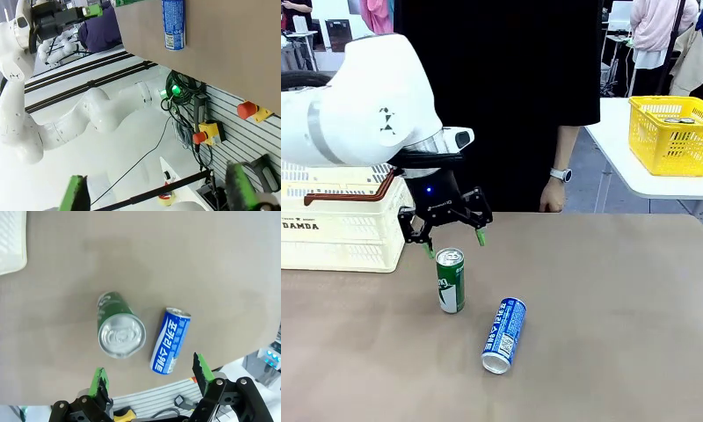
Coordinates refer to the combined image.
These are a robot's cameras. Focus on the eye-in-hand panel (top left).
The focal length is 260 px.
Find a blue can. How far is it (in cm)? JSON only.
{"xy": [173, 21], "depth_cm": 58.0}
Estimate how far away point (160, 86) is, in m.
1.100
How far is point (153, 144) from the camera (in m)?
1.892
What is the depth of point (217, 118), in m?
0.903
